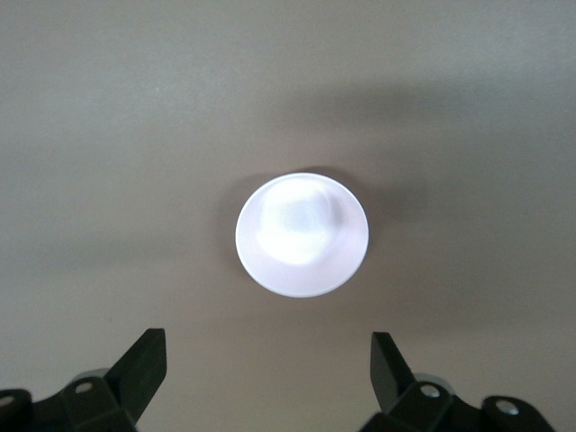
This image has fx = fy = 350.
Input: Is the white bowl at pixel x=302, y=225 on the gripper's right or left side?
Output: Looks like right.
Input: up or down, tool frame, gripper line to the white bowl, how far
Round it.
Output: Roughly 4 cm up.
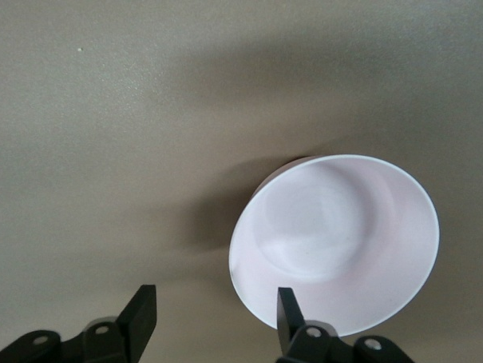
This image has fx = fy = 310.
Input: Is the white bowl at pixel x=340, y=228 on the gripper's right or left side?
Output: Looks like right.
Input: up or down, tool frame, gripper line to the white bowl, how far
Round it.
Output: Roughly 4 cm up.
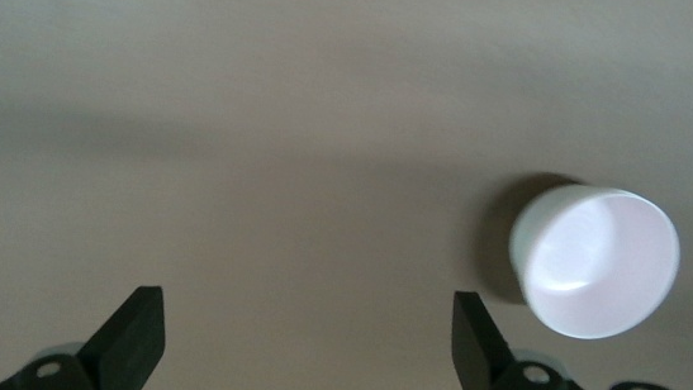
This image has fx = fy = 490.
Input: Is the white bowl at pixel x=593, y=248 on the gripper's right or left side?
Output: Looks like right.
